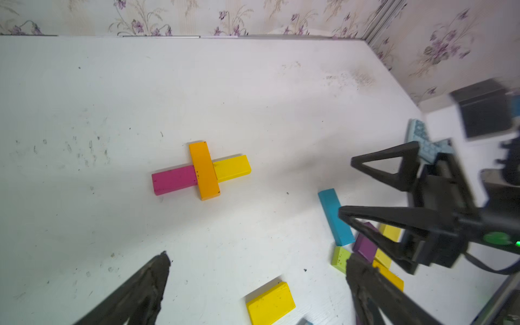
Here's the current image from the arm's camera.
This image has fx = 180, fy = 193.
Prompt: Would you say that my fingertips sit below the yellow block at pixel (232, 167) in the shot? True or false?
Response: true

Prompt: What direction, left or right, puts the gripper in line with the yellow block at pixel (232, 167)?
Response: left

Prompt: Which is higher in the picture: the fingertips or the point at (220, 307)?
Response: the fingertips

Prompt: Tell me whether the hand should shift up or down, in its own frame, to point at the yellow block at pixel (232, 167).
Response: down

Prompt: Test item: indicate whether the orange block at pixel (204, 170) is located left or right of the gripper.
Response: left

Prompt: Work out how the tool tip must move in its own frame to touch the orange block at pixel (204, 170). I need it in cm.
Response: 8.4 cm to the left, then 5.8 cm down, then 19.2 cm forward

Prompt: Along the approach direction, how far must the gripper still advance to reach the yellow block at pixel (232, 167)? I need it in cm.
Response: roughly 20.7 cm

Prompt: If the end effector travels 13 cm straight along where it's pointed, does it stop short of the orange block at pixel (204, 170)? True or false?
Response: true

